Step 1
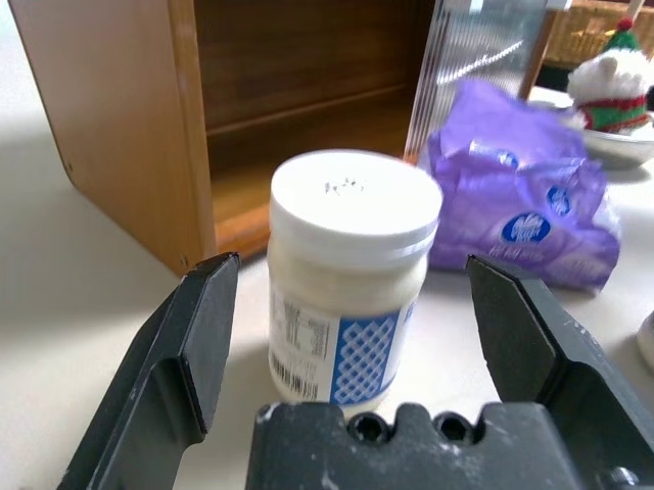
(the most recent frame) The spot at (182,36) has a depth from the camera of 147 mm.
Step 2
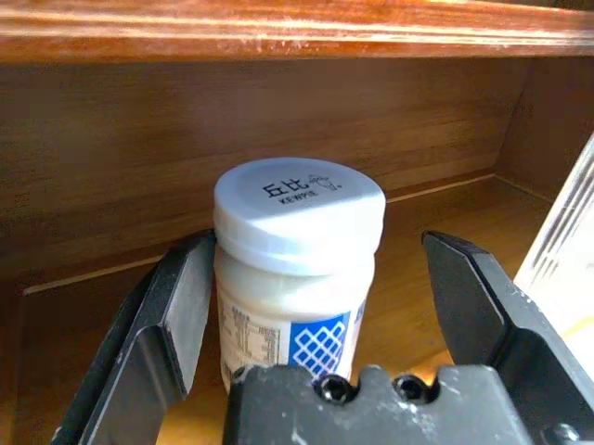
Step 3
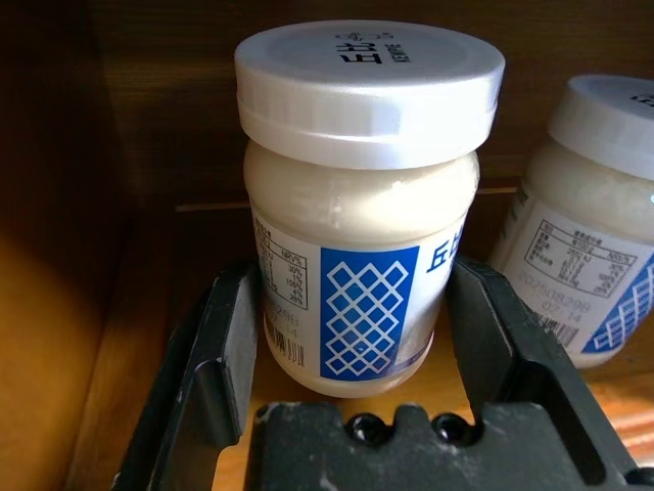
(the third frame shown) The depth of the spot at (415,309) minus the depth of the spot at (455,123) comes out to 26 mm.
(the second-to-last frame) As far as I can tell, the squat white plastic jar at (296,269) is 100 mm from the camera.
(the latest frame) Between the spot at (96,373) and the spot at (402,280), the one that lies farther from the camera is the spot at (96,373).
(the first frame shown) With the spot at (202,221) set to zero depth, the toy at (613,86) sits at 209 mm.
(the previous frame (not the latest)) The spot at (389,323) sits 195 mm from the camera.
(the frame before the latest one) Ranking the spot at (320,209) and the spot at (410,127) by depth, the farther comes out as the spot at (410,127).
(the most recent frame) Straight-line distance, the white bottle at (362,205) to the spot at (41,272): 95 mm.
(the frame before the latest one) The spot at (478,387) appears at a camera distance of 59 mm.
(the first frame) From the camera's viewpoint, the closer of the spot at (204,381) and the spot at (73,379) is the spot at (204,381).
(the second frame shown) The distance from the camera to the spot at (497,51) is 103 mm.
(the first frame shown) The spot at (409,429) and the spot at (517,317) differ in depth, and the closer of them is the spot at (409,429).
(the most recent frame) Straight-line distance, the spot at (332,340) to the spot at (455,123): 57 mm.
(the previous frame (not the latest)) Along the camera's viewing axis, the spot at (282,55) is 77 mm out.
